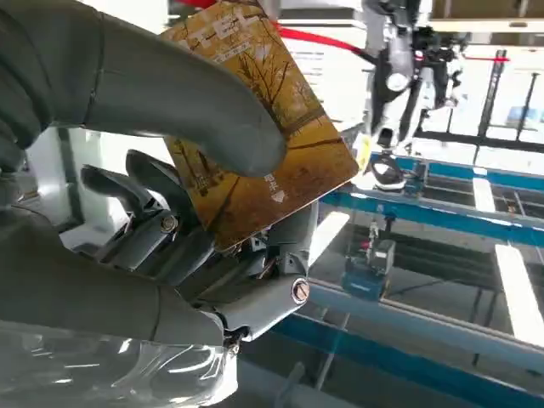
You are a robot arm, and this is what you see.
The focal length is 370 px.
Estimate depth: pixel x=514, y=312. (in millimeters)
Pixel x=514, y=312 sits about 2572 millimeters away.
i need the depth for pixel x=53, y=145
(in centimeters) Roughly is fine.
362 centimeters from the camera.
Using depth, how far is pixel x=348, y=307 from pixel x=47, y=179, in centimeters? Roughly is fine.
Estimated: 327 centimeters.
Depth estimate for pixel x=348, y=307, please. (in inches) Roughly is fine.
The depth is 104 inches.
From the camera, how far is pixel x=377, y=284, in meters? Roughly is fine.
That's 2.35 meters.
